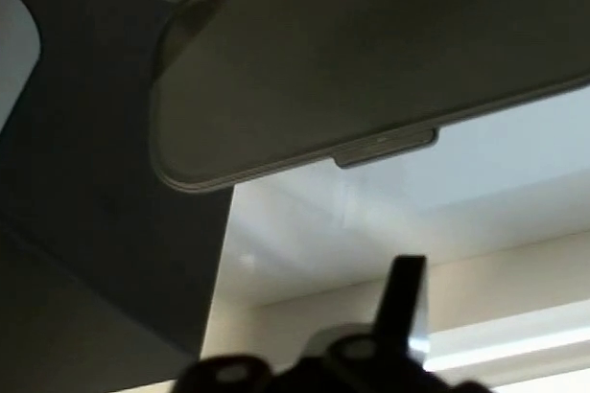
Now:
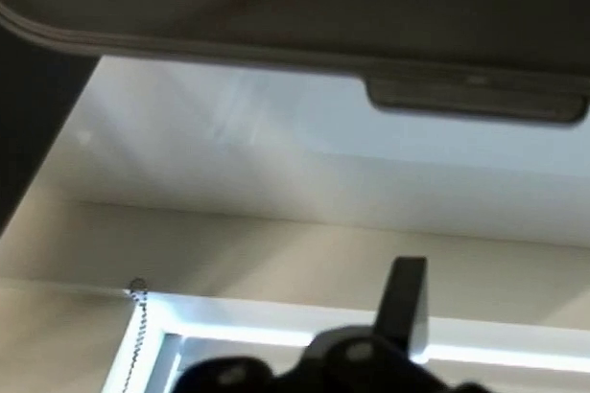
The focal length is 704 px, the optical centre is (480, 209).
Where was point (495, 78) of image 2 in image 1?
[390, 134]
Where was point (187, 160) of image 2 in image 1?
[321, 250]
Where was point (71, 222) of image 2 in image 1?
[258, 324]
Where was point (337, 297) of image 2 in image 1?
[461, 318]
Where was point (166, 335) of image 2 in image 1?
hidden
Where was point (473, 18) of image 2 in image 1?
[374, 111]
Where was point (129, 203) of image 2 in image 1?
[293, 297]
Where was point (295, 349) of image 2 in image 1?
[449, 372]
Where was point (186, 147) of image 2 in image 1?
[317, 240]
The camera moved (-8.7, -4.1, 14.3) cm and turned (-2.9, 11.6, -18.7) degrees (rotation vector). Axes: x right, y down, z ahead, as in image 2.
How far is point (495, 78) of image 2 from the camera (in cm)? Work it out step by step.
Match in image 1: (390, 134)
Lens distortion: small
With the camera's turn undone = (390, 134) rotated by (2.9, -11.6, 18.7) degrees = (278, 44)
Disparity in x = 278 - 495 = -217 px
Pixels from centre = 278 - 480 = -202 px
Depth = (focal length * move right - pixels from centre * move ahead) / disparity = (704 * (-8.7) - (-202) * 14.3) / (-217) = (-6124.8 - (-2888.6)) / (-217) = -3236.2 / (-217) = 14.9 cm
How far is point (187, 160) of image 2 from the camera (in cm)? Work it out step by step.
Match in image 1: (321, 250)
Lens distortion: small
With the camera's turn undone = (321, 250) rotated by (2.9, -11.6, 18.7) degrees = (165, 135)
Disparity in y = 135 - 160 = -25 px
Pixels from centre = 135 - 209 = -74 px
Depth = (focal length * move down - pixels from centre * move ahead) / disparity = (704 * (-4.1) - (-74) * 14.3) / (-25) = (-2886.4 - (-1058.2)) / (-25) = -1828.2 / (-25) = 73.1 cm
